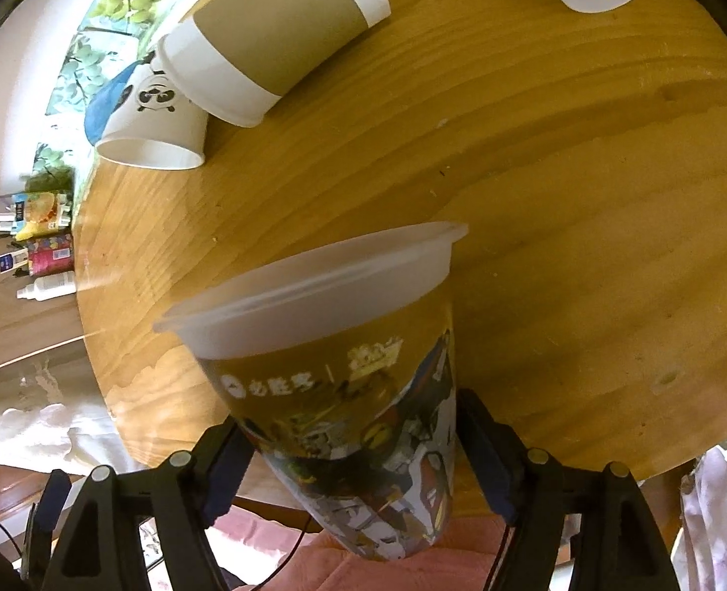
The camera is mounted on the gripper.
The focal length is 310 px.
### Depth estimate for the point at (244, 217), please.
About 6.0 inches.

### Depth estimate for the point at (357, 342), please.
About 2.2 inches.

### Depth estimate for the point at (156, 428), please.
About 10.8 inches.

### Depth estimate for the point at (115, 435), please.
About 17.8 inches.

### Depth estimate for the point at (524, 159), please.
About 3.7 inches.

